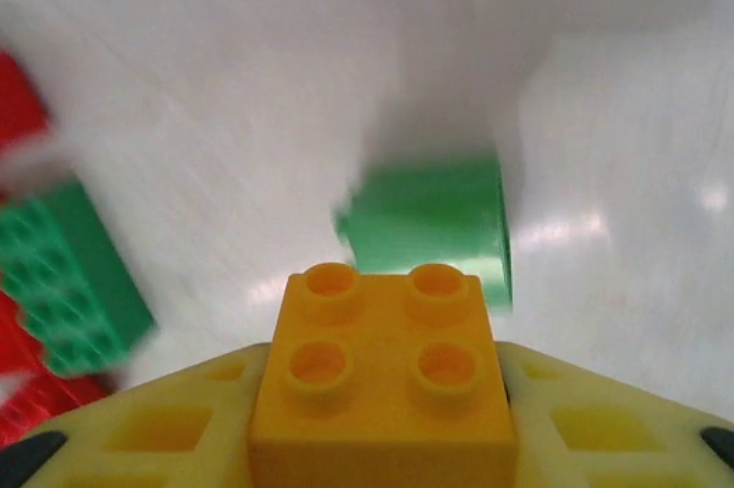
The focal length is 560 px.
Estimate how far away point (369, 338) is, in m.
0.08
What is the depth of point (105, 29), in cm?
17.1
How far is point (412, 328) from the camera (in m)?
0.08
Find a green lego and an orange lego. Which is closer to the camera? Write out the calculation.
Green lego: pixel (48, 246), depth ≈ 18.0 cm
Orange lego: pixel (384, 403), depth ≈ 6.8 cm
Comparison: 6.8 < 18.0
Closer: orange lego
